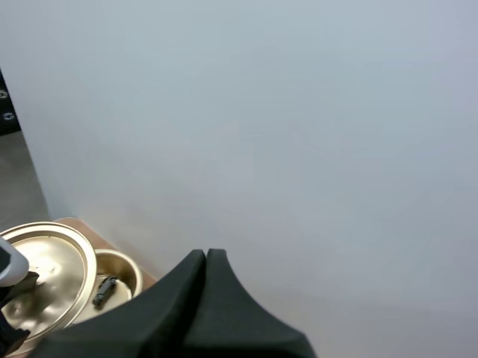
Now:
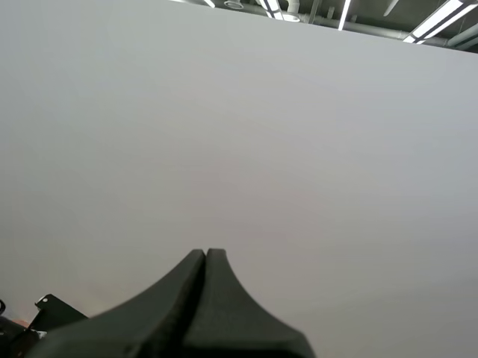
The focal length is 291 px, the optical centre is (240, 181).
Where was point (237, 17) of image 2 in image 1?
out of view
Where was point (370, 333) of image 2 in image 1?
out of view
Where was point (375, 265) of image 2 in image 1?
out of view
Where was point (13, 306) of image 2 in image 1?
[70, 207]
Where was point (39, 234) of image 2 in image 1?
[77, 137]
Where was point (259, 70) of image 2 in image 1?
out of view
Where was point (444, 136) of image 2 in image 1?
out of view
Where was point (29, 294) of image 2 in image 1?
[81, 199]
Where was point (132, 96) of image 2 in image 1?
out of view
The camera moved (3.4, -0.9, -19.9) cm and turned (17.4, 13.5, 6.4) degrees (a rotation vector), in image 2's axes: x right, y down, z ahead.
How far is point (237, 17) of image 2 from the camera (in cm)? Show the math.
Match in image 1: out of view, so can't triangulate
Depth ≈ 48.0 cm
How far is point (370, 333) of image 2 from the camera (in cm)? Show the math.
Match in image 1: out of view, so can't triangulate
Depth ≈ 47.8 cm
